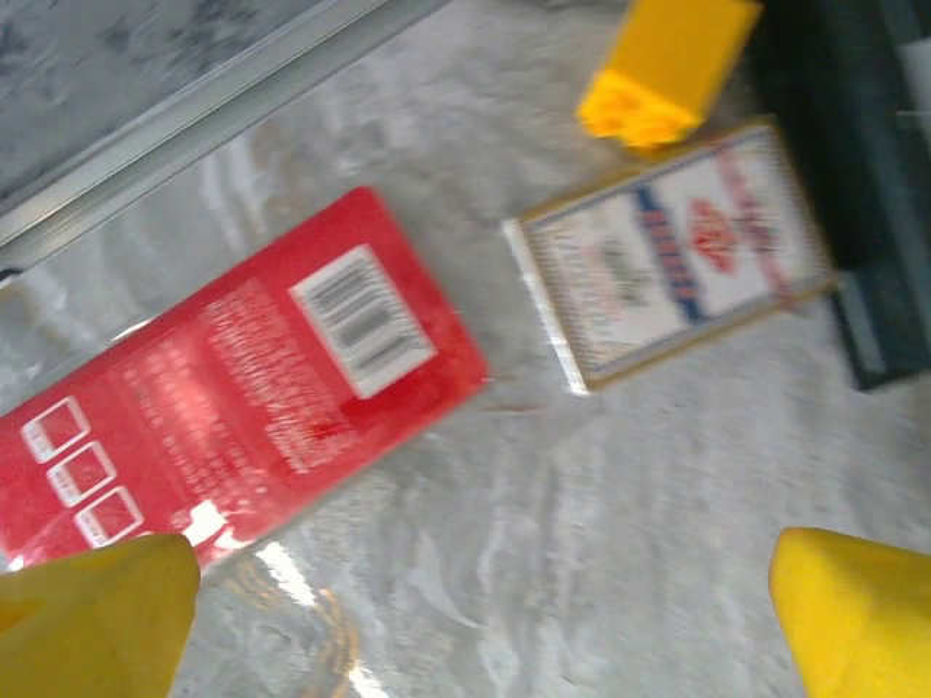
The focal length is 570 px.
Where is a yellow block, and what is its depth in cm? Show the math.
Position in the image: (662, 66)
Opposite edges: (617, 39), (719, 93)
Size in pixels = √((719 - 617)² + (93 - 39)²) = 115 px
True size ≈ 3.3 cm
Depth = focal length · true size / size in pixels = 570 · 3.3 / 115 = 16.4 cm
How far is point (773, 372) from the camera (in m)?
0.198
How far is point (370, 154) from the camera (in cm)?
19.1
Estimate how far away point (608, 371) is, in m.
0.177
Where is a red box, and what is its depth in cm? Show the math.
Position in the image: (249, 384)
Opposite edges: (8, 560), (432, 279)
Size in pixels = √((432 - 8)² + (560 - 279)²) = 509 px
True size ≈ 16.2 cm
Depth = focal length · true size / size in pixels = 570 · 16.2 / 509 = 18.1 cm
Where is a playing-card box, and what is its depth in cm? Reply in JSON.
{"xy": [677, 255], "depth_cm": 17.9}
